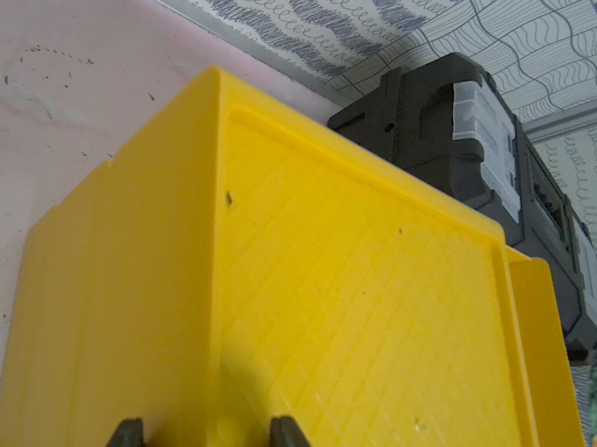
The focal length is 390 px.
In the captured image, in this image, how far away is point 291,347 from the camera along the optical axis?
3.94 inches

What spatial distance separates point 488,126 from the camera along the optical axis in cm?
42.5

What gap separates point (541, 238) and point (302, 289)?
438mm

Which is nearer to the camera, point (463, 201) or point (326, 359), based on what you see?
point (326, 359)

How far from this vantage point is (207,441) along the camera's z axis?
2.83 inches

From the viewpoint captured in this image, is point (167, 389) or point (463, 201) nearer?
point (167, 389)

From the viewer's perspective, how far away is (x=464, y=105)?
415 mm

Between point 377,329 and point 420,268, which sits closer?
point 377,329

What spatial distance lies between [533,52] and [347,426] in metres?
0.590

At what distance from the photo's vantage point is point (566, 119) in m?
0.729

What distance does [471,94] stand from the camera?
0.417 meters

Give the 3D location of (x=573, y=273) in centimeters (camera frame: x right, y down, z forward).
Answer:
(30.5, 5.5, 53.7)

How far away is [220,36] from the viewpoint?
430 millimetres

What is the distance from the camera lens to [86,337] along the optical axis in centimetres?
11.6

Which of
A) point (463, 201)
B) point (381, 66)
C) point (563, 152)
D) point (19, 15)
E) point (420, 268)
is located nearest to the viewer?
point (420, 268)

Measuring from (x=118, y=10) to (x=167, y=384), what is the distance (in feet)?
1.204

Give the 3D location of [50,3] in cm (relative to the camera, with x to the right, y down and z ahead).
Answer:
(-20.7, -17.4, 28.7)

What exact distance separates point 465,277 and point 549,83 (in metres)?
0.571

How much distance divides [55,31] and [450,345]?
342mm

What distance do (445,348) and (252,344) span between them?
0.092 m

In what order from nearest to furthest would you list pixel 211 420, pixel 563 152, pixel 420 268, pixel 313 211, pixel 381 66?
pixel 211 420 < pixel 313 211 < pixel 420 268 < pixel 381 66 < pixel 563 152

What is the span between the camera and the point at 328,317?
0.376 feet

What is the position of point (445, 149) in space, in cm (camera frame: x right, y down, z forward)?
(12.8, -6.4, 40.0)
